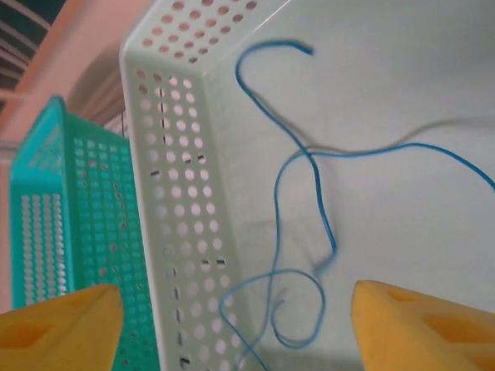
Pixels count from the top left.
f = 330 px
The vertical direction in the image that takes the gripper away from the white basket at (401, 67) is down.
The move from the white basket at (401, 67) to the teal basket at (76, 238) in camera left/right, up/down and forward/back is 9.1 inches left, 4.5 inches down and 4.1 inches forward.
